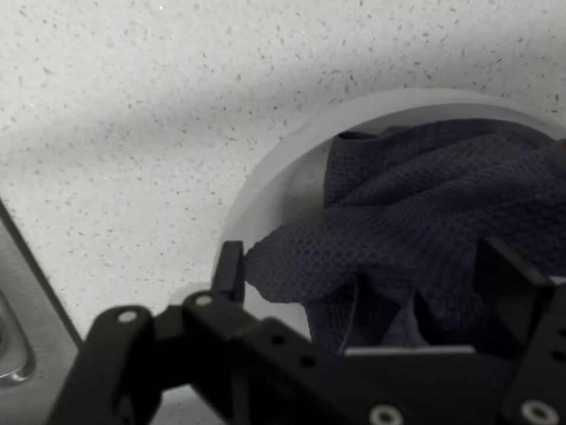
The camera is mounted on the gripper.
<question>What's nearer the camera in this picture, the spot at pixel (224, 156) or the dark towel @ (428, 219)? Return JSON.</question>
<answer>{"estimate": "dark towel @ (428, 219)"}</answer>
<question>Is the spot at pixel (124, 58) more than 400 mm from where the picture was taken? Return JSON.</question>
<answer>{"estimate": false}</answer>
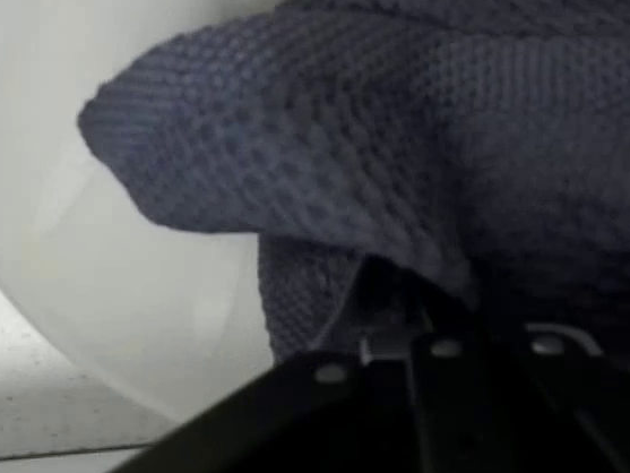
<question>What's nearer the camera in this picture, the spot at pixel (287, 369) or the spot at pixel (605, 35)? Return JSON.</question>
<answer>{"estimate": "spot at pixel (287, 369)"}</answer>
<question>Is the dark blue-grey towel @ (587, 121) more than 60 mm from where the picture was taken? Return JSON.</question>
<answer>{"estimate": true}</answer>
